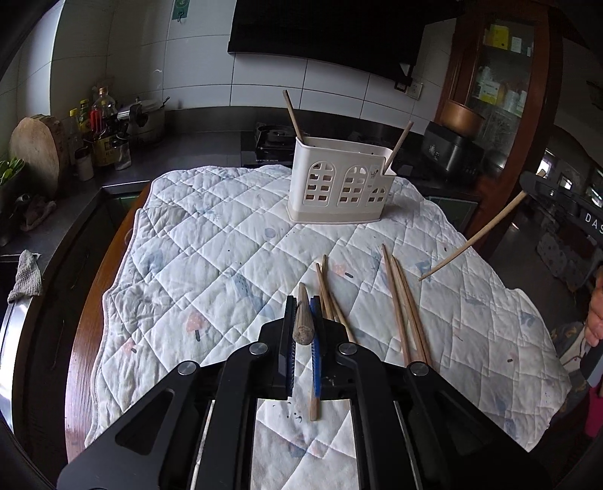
How far is pixel <339, 285> from where the picture was taken (centimetres)? Reply in plain English. -> The camera is 32.0 centimetres from pixel <339, 285>.
Pixel <343, 128> — depth (centimetres)? Reply in plain English. -> Its depth is about 107.6 centimetres.
Now determine: pixel <162, 333> or pixel <421, 222>, which is farther from the camera? Reply in plain English. -> Pixel <421, 222>, I'd say.
Who is nearer to the camera, pixel <248, 91> or pixel <347, 243>? Reply in plain English. -> Pixel <347, 243> is closer.
Estimate depth: pixel <380, 336>. Answer in centimetres. Reply in plain English. -> Estimated at 26.3 centimetres.
How much distance lies between pixel <380, 336> and pixel <162, 333>, point to point (centimetres)? Reply in plain English. -> Looks like 26.2 centimetres.
